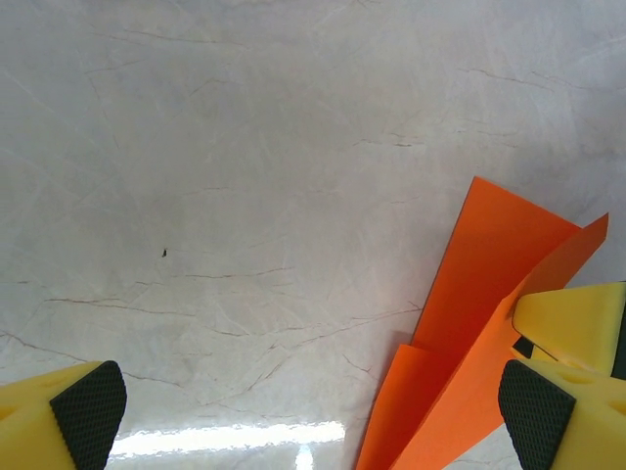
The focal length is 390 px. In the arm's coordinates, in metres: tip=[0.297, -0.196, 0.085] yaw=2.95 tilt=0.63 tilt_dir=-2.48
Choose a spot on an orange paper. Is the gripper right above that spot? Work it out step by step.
Orange paper: at (512, 249)
Spot straight below the gripper: (237, 325)
Offset right in the picture ≈ 0.148 m
Offset up in the picture ≈ 0.028 m
Picture right, in the arm's axes = (cos(yaw), sin(yaw)) = (cos(2.95), sin(2.95)) = (-0.982, 0.190)
Picture up, in the arm's axes = (-sin(yaw), cos(yaw)) = (-0.190, -0.982)
Move = offset right × picture right + offset up × picture up = 0.148 × (-0.982, 0.190) + 0.028 × (-0.190, -0.982) = (-0.151, 0.001) m
Target = tip + move = (0.297, -0.196) + (-0.151, 0.001) = (0.146, -0.195) m
Length of the move = √((-0.151)² + 0.001²) = 0.151 m
Lined up (within 0.02 m)? 0.151 ≥ 0.02, so no
